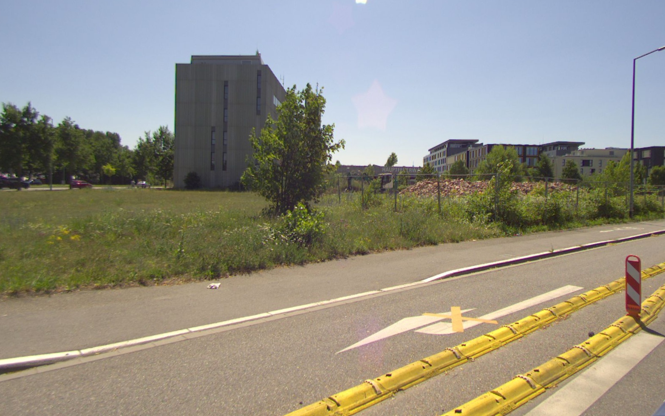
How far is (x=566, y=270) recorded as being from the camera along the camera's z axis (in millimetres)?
8126

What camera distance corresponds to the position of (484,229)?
12753mm

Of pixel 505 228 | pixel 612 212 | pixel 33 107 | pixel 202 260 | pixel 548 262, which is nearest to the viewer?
pixel 202 260

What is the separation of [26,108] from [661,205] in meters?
64.1

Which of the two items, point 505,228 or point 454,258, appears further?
point 505,228

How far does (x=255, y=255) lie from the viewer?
773 centimetres

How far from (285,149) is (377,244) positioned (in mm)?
8811

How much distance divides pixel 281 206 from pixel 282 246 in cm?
803

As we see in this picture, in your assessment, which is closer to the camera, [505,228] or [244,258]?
[244,258]

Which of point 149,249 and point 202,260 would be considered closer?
point 202,260

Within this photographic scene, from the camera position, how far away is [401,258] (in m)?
8.80

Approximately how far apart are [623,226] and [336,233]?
14.2m

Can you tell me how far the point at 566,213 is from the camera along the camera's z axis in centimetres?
1736

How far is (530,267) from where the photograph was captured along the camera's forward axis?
8.38 metres

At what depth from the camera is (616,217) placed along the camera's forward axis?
20.3 m

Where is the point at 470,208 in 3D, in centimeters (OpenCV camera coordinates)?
(497, 2, 1513)

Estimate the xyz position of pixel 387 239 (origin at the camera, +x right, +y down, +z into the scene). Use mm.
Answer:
(1317, 728, 10131)

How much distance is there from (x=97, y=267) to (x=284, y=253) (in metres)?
3.12

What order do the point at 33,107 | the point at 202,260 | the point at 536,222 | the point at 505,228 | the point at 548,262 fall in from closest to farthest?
the point at 202,260, the point at 548,262, the point at 505,228, the point at 536,222, the point at 33,107

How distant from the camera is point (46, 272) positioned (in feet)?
21.0

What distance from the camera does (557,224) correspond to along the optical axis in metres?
16.3

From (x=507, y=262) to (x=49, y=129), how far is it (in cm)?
6032

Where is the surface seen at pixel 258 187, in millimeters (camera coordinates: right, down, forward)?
(-2857, -764, 16255)
